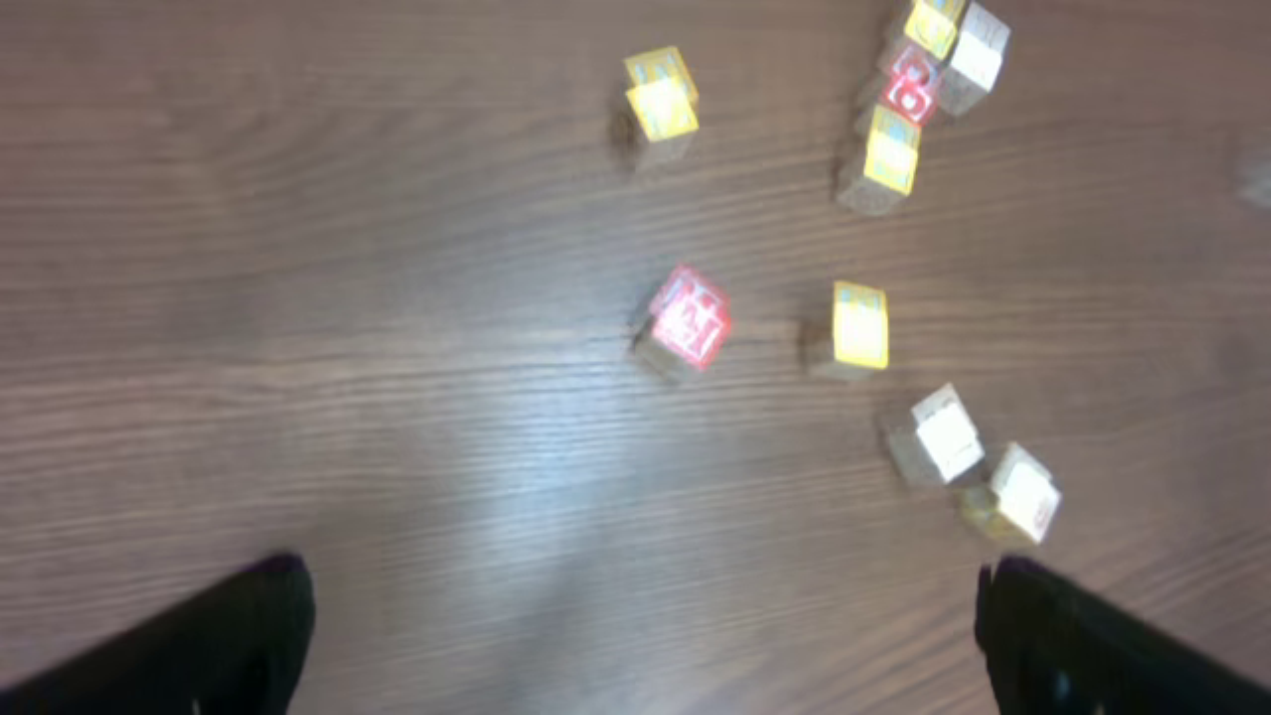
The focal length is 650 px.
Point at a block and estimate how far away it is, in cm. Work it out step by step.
Pixel: (845, 348)
Opposite edges: (809, 331), (886, 331)
Size in the image = 886 - 809 = 77 px
True size ~ 3.8 cm
Distance = focal length * true size / size in the image = 650 * 3.8 / 77 = 32.1 cm
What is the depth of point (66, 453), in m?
0.250
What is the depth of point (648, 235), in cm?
33.4
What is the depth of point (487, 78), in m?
0.331
